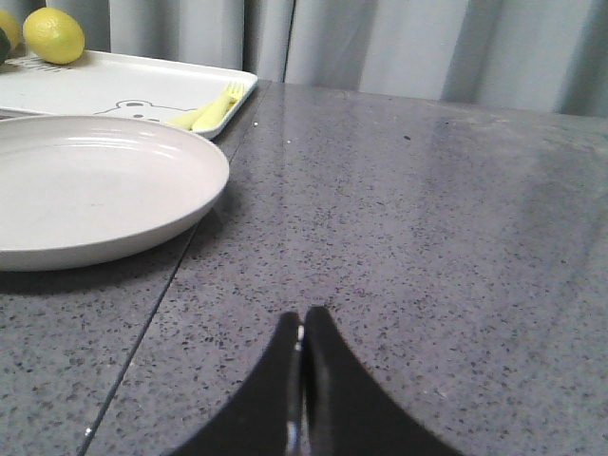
Horizontally, the plate near <90, 184> falls on this side of the gripper in the photo: left
the plate near <90, 184> is the destination; in depth from the camera, the faint bear drawing near <133, 108> goes closer
Pushing the plate near <90, 184> to the pale yellow fork near <212, 110> moves it, in depth from the camera, farther
Carrying the pale yellow fork near <212, 110> to the plate near <90, 184> means a horizontal move to the left in the frame.
From the camera's view, the hand is located, with respect to the faint bear drawing near <133, 108>, on the right.
The pale yellow fork near <212, 110> is the target; the vertical direction the plate near <90, 184> needs to travel in the image is up.
Sliding the plate near <90, 184> over to the faint bear drawing near <133, 108> would move it in the image in this vertical direction: up.
